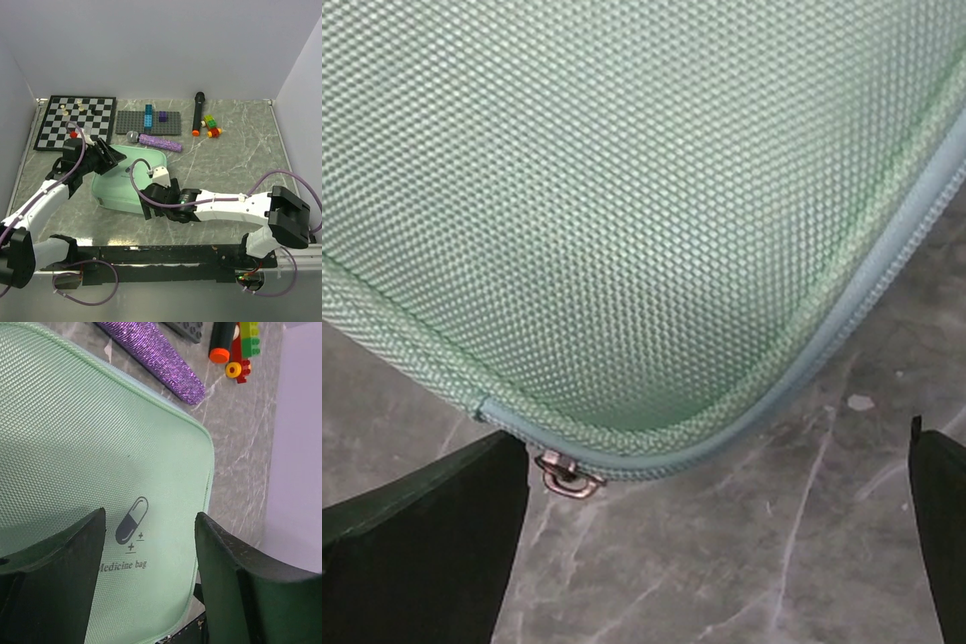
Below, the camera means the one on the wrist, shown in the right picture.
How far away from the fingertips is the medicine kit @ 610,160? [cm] About 6.6 centimetres.
